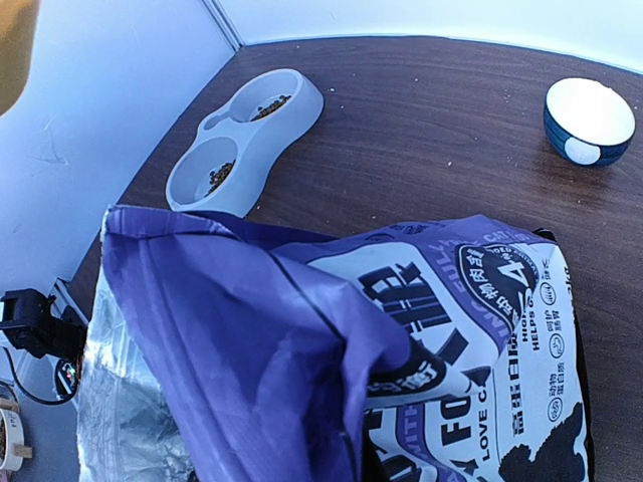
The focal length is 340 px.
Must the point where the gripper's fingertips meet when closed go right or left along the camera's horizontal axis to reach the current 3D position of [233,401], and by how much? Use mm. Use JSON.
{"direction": "left", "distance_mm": 19}

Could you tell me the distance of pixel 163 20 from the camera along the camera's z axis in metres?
0.608

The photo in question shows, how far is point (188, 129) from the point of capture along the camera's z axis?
24.93 inches

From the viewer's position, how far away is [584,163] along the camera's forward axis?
0.287m

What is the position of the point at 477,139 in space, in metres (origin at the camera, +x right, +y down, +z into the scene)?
(0.187, -0.124, 0.382)

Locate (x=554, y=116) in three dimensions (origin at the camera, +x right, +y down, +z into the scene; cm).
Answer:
(23.9, -12.8, 28.7)

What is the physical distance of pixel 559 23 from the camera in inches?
15.00

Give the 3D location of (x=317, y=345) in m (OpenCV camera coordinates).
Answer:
(-0.002, 0.022, 0.067)

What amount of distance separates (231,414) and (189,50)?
864 mm

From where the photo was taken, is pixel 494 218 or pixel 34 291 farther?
pixel 34 291

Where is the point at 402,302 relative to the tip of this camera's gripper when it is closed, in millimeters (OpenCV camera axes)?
(22, -35, 10)

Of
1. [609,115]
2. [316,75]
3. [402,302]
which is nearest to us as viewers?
[402,302]

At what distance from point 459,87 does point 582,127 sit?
207 mm

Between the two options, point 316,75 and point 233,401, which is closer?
point 233,401

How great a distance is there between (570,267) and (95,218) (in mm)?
809

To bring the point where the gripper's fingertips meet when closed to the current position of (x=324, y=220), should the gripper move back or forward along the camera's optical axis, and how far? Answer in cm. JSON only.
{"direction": "forward", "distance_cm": 31.0}

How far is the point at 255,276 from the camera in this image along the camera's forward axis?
0.256 ft

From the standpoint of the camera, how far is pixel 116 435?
0.363 feet

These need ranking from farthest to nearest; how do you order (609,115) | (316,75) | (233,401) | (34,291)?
(316,75) → (34,291) → (609,115) → (233,401)

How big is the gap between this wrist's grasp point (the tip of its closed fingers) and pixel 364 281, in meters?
0.045

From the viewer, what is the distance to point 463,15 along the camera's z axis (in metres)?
0.470

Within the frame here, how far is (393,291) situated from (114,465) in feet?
0.433

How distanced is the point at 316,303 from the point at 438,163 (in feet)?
1.171

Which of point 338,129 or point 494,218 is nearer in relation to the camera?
point 494,218

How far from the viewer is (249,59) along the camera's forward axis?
0.698 m

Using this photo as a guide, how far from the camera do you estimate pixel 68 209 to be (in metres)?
0.558
